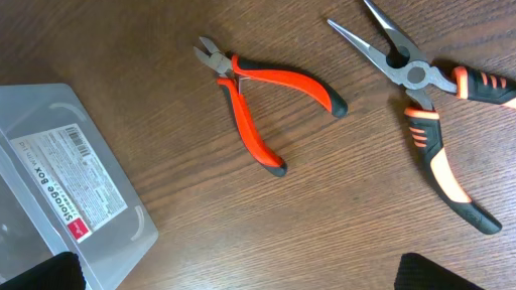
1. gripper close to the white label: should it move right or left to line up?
left
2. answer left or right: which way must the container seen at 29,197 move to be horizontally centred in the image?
right
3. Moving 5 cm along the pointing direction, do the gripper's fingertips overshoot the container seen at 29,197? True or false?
false
